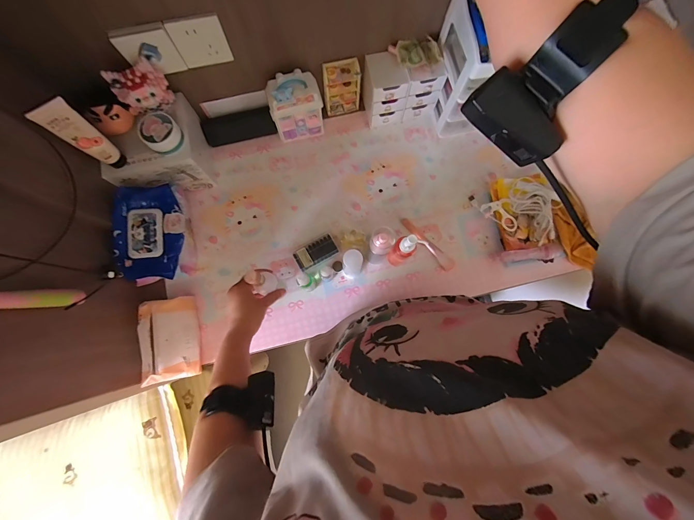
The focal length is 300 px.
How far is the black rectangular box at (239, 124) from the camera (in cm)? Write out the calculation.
Endpoints: (203, 134), (272, 119)
True size ≈ 16.7 cm
Size in the image = √((272 - 203)² + (134 - 119)²) = 71 px
Distance = focal length × true size / size in the image = 300 × 16.7 / 71 = 70.6 cm
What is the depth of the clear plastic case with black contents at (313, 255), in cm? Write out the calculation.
Endpoints: (297, 265), (336, 243)
True size ≈ 9.9 cm
Size in the image = √((336 - 297)² + (265 - 243)²) = 45 px
Distance = focal length × true size / size in the image = 300 × 9.9 / 45 = 66.0 cm
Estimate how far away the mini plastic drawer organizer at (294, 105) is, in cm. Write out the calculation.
Endpoints: (288, 72), (303, 139)
True size ≈ 15.2 cm
Size in the image = √((303 - 288)² + (139 - 72)²) = 69 px
Distance = focal length × true size / size in the image = 300 × 15.2 / 69 = 66.1 cm
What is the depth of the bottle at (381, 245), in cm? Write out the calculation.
Endpoints: (389, 228), (370, 263)
True size ≈ 7.8 cm
Size in the image = √((389 - 370)² + (263 - 228)²) = 40 px
Distance = focal length × true size / size in the image = 300 × 7.8 / 40 = 58.5 cm
